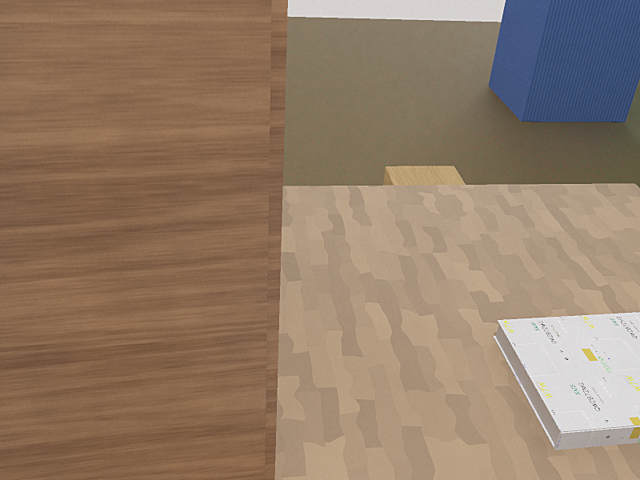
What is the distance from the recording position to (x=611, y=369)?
63.3 centimetres

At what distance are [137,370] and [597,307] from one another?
55.0 centimetres

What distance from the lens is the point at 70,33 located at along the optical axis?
289mm

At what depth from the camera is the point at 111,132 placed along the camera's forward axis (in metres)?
0.318

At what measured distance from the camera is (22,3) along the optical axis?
0.279 meters

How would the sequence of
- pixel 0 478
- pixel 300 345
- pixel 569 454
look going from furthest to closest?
pixel 300 345, pixel 569 454, pixel 0 478

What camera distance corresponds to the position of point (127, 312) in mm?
377

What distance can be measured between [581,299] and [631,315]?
0.066 metres

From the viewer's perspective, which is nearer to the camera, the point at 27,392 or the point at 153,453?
the point at 27,392

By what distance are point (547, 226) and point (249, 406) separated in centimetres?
59.4

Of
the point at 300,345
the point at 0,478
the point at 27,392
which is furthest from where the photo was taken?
the point at 300,345

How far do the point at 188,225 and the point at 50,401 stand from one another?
149 millimetres

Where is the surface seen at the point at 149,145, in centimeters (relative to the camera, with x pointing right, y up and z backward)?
(-8.4, 4.7, -32.5)

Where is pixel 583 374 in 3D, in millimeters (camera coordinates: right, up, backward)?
(250, -127, -625)

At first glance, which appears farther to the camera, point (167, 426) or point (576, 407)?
point (576, 407)

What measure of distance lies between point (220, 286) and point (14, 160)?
0.420 ft

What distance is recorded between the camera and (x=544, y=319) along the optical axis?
690mm

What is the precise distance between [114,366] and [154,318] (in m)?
0.044

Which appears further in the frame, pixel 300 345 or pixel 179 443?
pixel 300 345

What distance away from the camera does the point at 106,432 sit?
426mm

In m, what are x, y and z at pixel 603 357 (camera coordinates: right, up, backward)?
(0.278, -0.115, -0.646)

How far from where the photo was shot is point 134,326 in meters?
0.384

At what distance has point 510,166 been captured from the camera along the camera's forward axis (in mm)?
2757
